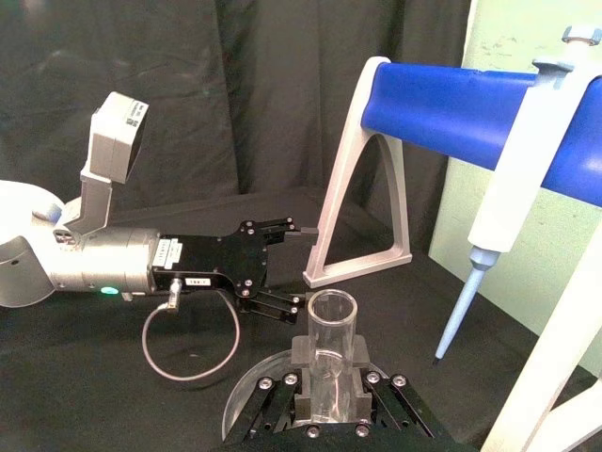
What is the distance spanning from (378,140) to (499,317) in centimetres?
25.6

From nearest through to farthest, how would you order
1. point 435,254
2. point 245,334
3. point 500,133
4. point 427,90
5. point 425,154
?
point 500,133
point 427,90
point 245,334
point 425,154
point 435,254

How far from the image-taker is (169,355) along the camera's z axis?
1.239 ft

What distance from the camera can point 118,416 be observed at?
31.8 cm

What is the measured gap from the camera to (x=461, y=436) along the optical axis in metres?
0.311

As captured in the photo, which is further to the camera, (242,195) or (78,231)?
(242,195)

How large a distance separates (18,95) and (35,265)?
0.437 meters

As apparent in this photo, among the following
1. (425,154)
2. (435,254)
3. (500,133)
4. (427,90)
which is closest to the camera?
(500,133)

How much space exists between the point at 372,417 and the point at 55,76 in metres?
0.687

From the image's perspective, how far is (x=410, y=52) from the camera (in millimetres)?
734

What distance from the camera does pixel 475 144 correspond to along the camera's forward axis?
0.935 feet

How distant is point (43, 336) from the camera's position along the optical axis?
403 mm

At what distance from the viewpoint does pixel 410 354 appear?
38.9cm

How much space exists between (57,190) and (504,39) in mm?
869

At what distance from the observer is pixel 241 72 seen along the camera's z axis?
67.9cm

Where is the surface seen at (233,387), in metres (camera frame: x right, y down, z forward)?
(-0.062, 0.149, 0.342)

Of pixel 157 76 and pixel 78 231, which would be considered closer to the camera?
pixel 78 231

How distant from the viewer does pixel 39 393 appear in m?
0.341

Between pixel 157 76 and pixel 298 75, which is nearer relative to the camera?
pixel 157 76

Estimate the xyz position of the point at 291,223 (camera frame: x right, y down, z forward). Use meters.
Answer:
(-0.009, -0.003, 0.374)

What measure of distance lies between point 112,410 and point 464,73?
1.357 feet

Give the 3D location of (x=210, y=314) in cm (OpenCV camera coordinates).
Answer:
(-10.5, 10.3, 43.2)

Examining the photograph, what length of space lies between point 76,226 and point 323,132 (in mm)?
581
